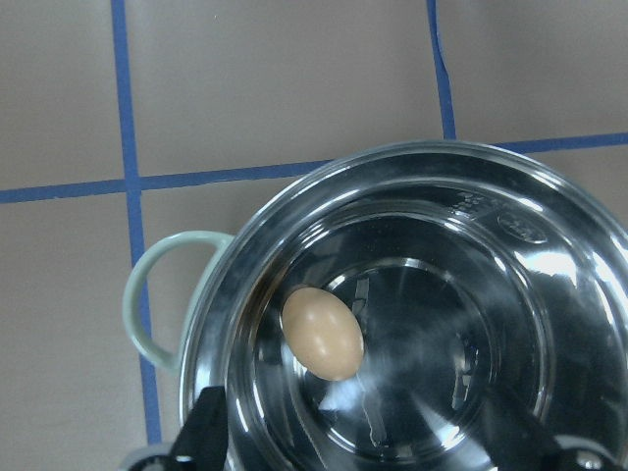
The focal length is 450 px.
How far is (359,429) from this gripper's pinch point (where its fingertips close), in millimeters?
152

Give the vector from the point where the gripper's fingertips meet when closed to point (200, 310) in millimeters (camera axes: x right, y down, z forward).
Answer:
(-65, -24, 45)

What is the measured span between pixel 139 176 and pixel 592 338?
1.033 feet

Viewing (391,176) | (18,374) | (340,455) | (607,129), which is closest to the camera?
(391,176)

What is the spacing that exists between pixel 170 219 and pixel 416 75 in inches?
8.77

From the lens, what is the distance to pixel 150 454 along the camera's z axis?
1.063 ft

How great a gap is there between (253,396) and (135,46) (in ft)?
0.901

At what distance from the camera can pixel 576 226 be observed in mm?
229

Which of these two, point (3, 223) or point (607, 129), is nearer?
point (3, 223)

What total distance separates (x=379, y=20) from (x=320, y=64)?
61 mm

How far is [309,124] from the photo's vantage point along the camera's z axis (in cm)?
35.3

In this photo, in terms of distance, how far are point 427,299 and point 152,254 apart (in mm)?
179

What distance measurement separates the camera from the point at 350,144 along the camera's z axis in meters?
0.354

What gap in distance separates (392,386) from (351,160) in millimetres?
164

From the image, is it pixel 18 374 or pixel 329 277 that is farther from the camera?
pixel 18 374

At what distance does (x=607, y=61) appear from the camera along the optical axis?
0.375 metres

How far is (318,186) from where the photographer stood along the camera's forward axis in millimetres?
216

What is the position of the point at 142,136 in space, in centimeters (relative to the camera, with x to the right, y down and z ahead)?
(-13.1, -7.6, 34.4)

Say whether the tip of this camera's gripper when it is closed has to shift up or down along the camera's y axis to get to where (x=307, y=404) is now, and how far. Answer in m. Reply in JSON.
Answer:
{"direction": "down", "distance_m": 0.050}

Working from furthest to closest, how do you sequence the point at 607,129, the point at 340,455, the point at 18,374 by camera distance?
the point at 607,129 → the point at 18,374 → the point at 340,455

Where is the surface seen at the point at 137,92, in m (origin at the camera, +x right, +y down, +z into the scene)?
(-0.136, -0.110, 0.347)

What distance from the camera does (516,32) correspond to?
37.1 cm

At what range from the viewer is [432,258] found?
304mm

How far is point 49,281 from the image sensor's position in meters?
0.331

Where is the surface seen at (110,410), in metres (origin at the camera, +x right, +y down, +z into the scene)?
(-0.148, 0.125, 0.327)

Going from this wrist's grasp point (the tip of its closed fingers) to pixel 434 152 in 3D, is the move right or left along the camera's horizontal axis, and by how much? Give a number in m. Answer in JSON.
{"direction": "right", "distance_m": 0.045}
